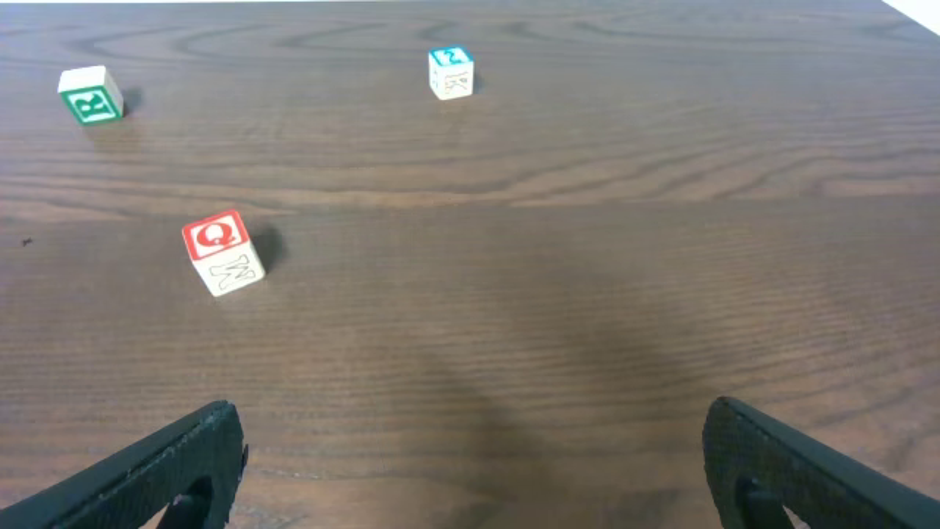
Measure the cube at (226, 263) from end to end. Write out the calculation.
Real size ≈ 4.1 cm
Opposite edges: (207, 219), (238, 289)
Size in the image = √((238 − 207)² + (289 − 219)²) = 77 px
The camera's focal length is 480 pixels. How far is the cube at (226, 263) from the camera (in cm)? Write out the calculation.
Depth = focal length × real size / size in the image = 480 × 4.1 / 77 = 25.6 cm
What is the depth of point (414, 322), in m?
0.256
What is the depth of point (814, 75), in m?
0.443
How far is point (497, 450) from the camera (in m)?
0.214
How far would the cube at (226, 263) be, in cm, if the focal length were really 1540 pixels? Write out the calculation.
Depth = focal length × real size / size in the image = 1540 × 4.1 / 77 = 82.0 cm
